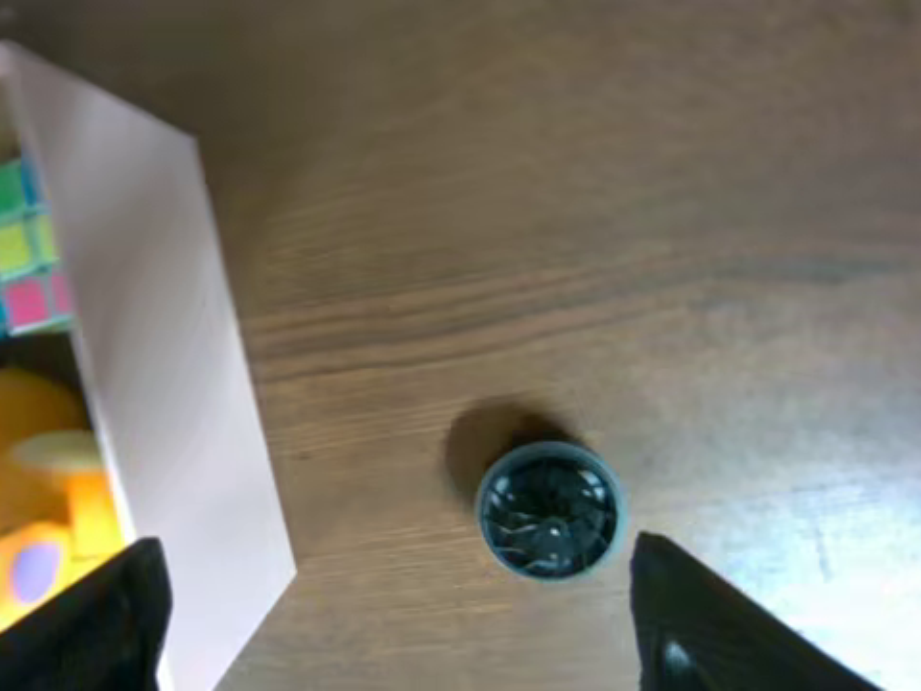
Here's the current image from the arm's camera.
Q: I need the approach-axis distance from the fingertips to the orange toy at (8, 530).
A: Around 5.7 cm forward.
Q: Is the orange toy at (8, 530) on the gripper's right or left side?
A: Easy: left.
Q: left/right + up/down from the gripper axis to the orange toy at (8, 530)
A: It's 10.1 cm left and 4.3 cm down in the gripper's frame.
